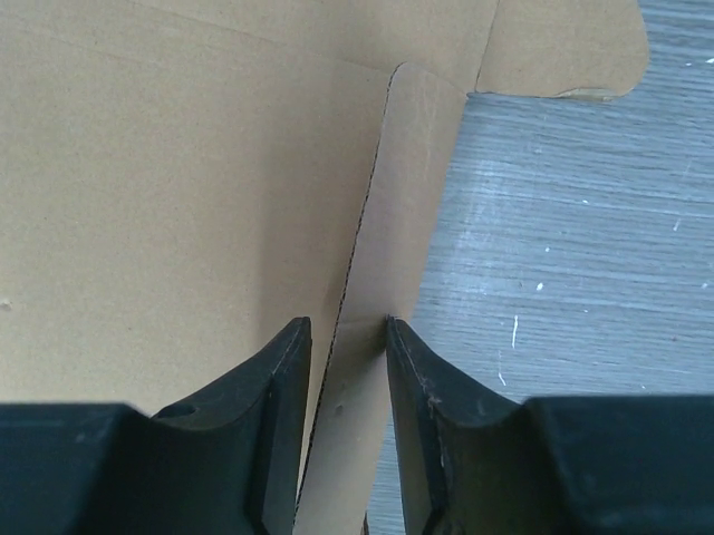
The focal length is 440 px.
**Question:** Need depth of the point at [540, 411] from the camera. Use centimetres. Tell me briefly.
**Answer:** That's 3.4 centimetres.

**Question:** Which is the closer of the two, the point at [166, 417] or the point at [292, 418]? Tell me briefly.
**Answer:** It's the point at [166, 417].

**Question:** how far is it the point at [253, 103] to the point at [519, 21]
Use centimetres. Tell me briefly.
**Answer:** About 10.4 centimetres apart.

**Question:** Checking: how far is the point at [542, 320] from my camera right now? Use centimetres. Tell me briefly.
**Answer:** I'd estimate 20.6 centimetres.

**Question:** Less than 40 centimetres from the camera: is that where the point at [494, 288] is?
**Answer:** yep

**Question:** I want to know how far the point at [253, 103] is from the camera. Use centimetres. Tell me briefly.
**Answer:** Estimated at 16.6 centimetres.

